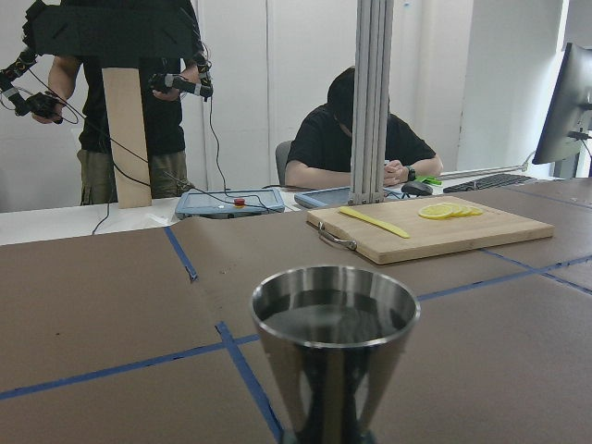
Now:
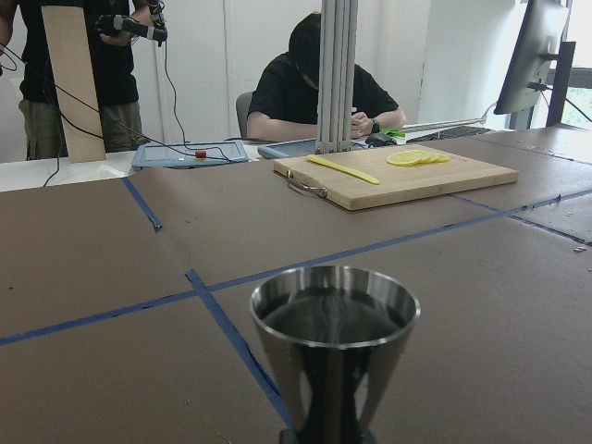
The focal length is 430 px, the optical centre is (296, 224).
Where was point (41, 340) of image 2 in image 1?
[80, 386]
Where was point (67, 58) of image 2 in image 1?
[121, 114]
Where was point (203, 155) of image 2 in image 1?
[242, 203]
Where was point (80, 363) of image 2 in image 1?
[113, 410]
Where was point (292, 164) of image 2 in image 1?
[324, 215]
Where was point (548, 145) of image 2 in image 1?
[589, 197]
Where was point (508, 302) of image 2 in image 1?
[533, 366]
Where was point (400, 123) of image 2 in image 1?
[438, 171]
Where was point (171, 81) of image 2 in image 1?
[215, 134]
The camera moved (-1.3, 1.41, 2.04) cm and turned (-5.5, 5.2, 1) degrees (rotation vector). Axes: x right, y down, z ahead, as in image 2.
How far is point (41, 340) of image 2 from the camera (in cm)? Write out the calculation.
In image 1: (80, 386)
Lens distortion: small
With the camera's turn undone = (80, 386) rotated by (5.5, -5.2, -1) degrees = (39, 351)
Parallax in y = 351 - 340 = 11 px
Pixels from centre = 351 - 224 = 127 px
Depth = (focal length * move down - pixels from centre * move ahead) / parallax = (430 * 1.41 - 127 * 2.04) / 11 = (606.3 - 259.08) / 11 = 347.22 / 11 = 31.6 cm
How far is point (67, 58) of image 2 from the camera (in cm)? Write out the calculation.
In image 1: (121, 114)
Lens distortion: small
With the camera's turn undone = (121, 114) rotated by (5.5, -5.2, -1) degrees = (65, 67)
Parallax in y = 67 - 58 = 9 px, too small to triangulate
Depth ~ 110.7 cm
